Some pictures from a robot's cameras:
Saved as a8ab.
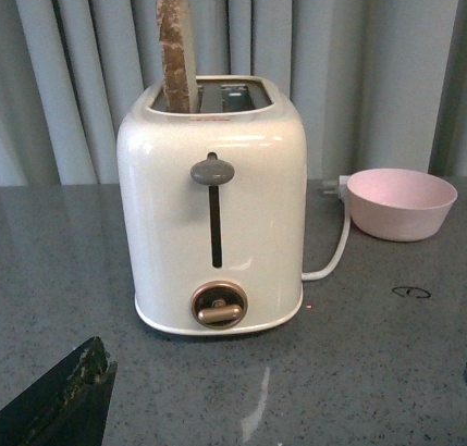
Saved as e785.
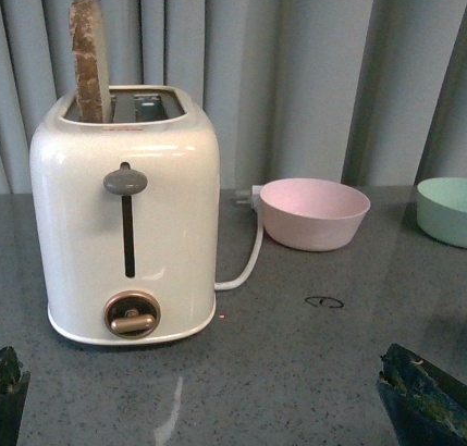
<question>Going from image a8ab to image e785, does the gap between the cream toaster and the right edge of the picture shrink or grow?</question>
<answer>grow</answer>
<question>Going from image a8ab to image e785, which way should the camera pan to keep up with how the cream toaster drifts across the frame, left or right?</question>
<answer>left</answer>
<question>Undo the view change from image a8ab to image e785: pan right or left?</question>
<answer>left</answer>
